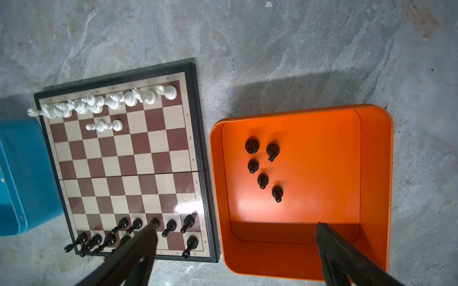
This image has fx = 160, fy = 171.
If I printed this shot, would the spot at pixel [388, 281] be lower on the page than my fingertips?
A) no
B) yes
B) yes
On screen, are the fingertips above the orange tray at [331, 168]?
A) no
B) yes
A) no
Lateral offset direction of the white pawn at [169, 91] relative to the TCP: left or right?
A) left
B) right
A) left
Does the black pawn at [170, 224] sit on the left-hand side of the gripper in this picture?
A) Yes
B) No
A) Yes
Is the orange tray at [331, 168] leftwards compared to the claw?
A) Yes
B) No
B) No
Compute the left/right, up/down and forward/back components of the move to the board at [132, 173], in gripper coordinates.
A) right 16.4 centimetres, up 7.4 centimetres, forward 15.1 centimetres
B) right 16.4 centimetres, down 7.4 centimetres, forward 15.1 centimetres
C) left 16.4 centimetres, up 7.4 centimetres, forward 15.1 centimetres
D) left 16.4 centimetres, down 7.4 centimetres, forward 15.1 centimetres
D) left 16.4 centimetres, down 7.4 centimetres, forward 15.1 centimetres
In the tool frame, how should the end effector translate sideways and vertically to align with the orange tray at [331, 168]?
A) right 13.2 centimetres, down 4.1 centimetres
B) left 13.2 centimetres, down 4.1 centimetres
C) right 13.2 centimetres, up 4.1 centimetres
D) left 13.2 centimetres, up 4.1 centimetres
A) right 13.2 centimetres, down 4.1 centimetres
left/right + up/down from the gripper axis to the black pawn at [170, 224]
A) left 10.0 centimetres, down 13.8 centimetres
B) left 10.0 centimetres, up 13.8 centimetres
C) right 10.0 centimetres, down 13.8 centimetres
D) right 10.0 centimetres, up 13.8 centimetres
A) left 10.0 centimetres, down 13.8 centimetres
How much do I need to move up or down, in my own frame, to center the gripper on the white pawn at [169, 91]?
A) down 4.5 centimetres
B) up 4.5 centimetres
B) up 4.5 centimetres
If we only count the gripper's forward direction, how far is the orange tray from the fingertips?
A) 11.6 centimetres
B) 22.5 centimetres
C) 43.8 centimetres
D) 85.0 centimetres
A) 11.6 centimetres
